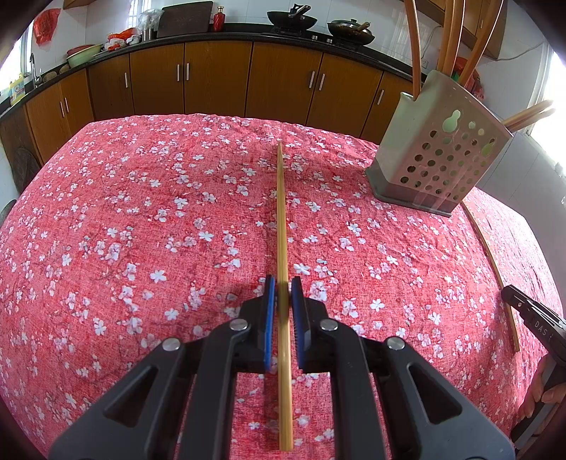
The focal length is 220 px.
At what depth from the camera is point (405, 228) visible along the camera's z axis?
7.45 inches

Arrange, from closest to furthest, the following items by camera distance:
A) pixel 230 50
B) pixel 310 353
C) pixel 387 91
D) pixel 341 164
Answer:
pixel 310 353
pixel 341 164
pixel 230 50
pixel 387 91

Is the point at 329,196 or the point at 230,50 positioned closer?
the point at 329,196

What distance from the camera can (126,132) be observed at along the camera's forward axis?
0.720ft

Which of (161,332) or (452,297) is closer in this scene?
(161,332)

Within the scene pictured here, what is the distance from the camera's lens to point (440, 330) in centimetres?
12.4

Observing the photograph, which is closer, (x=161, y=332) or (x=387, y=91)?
(x=161, y=332)

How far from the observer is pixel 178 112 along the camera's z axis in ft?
3.569

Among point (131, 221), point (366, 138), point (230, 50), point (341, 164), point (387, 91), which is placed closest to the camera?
point (131, 221)

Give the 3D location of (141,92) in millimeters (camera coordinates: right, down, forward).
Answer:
(-865, -854, 920)

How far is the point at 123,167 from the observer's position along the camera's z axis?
0.177 metres

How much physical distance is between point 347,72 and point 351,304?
1.293 m

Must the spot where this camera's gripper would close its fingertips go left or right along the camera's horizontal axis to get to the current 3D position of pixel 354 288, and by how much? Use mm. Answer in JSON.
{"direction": "right", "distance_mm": 49}

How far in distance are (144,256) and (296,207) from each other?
124 millimetres

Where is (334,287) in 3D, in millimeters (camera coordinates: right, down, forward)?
(35, 37, 138)

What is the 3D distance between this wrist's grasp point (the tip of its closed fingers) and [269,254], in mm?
26

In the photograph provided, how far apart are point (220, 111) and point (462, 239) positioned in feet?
4.321

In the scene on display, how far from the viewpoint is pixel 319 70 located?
955 millimetres

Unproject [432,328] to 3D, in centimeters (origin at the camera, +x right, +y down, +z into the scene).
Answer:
(11.4, 7.5, 12.5)

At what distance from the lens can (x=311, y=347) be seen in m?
0.066

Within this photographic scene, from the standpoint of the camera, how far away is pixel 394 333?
0.121m

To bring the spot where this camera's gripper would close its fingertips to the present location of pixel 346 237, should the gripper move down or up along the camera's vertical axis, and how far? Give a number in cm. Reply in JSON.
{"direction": "up", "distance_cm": 3.0}

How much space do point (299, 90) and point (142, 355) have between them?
131.4cm

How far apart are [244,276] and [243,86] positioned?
123.7 cm

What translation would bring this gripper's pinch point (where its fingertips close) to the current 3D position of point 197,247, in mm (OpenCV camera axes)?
(-57, -24, 8)

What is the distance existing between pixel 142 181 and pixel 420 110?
0.254 meters

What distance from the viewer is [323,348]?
0.066m
